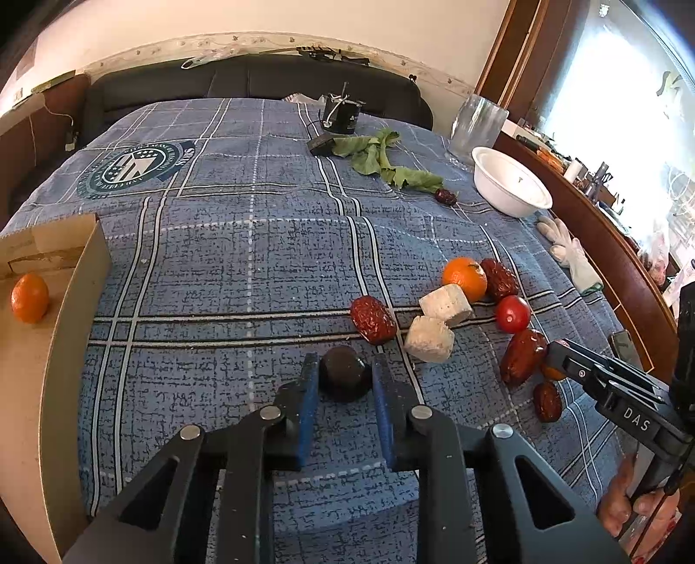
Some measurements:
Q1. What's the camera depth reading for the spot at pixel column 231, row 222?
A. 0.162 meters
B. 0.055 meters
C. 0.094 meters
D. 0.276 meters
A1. A

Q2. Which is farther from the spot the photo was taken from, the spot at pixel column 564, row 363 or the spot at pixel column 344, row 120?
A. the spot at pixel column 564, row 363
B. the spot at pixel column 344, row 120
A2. B

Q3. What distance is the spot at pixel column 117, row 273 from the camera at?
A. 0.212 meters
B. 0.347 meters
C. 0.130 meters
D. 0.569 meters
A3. C

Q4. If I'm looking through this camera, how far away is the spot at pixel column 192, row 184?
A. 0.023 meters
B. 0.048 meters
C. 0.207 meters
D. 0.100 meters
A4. C

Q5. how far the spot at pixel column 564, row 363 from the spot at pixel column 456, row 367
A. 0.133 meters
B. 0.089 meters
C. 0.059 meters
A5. B

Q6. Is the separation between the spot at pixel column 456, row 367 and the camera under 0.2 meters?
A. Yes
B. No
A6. A

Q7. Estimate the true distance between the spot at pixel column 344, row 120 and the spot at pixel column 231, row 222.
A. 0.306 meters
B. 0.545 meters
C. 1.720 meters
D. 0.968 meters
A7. A

